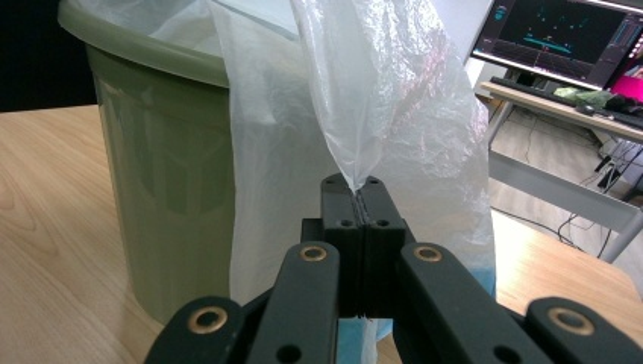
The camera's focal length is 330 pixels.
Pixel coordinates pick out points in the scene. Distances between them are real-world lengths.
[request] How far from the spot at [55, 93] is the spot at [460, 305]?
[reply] About 141.4 centimeters apart.
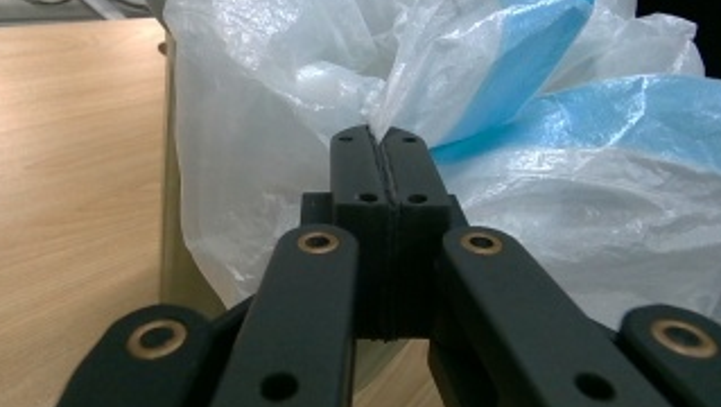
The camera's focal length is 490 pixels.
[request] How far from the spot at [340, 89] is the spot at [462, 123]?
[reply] About 3.6 centimeters apart.
